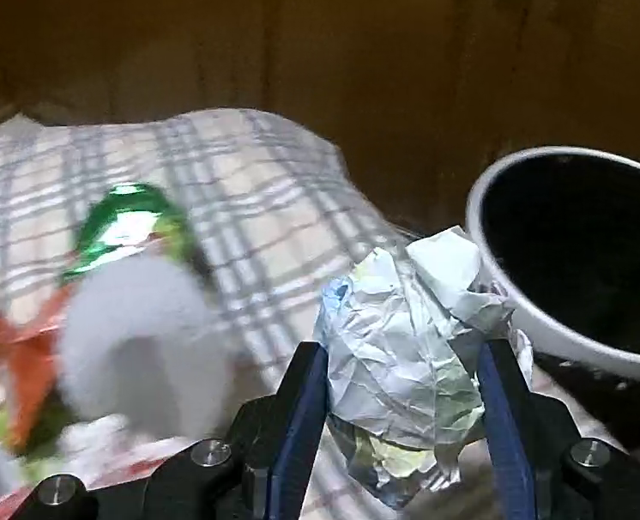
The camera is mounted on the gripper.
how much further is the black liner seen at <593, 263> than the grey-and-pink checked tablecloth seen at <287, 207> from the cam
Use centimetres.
6.4 cm
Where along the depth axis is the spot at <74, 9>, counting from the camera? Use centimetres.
99.2 cm
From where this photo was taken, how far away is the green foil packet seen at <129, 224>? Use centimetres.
27.9 cm
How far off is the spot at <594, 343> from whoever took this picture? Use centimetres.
23.6 cm
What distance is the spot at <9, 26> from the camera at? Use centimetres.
116.1 cm
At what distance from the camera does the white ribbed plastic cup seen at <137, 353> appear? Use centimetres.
18.6 cm
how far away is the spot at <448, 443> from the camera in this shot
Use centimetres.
11.6 cm
